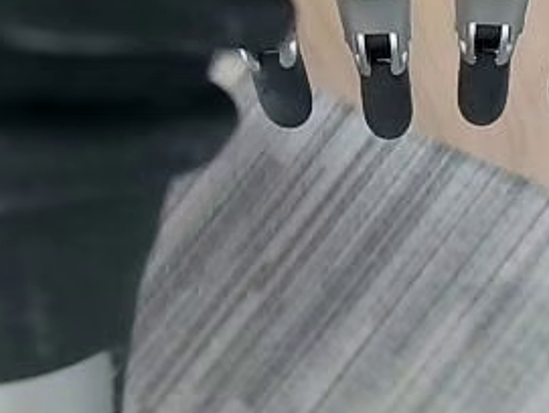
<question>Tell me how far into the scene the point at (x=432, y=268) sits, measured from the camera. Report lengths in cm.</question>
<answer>61.4 centimeters</answer>
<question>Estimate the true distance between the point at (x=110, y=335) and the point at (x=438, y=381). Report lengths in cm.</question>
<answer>56.1 centimeters</answer>
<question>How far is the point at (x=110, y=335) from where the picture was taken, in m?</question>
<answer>0.073 meters</answer>
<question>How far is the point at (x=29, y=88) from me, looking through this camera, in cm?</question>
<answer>5.3 centimeters</answer>
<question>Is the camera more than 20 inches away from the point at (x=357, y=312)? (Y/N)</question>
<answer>Y</answer>
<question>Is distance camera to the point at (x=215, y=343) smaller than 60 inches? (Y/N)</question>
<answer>Y</answer>
